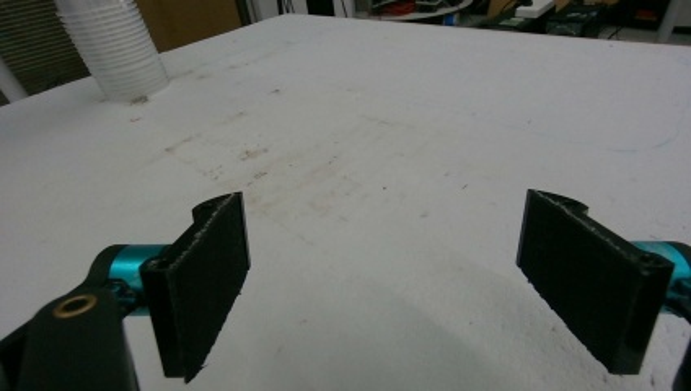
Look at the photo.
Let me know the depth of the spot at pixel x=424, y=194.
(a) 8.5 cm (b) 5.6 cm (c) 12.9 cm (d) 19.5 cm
(d)
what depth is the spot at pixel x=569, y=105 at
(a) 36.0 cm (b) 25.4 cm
(b)
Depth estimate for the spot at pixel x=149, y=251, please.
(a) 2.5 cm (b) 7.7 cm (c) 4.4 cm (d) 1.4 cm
(b)
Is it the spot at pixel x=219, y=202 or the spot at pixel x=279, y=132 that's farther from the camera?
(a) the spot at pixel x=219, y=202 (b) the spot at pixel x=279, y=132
(b)
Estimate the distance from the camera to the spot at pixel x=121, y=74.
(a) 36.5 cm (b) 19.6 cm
(a)
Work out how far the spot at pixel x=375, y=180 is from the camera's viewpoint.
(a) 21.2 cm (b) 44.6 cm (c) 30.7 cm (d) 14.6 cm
(a)
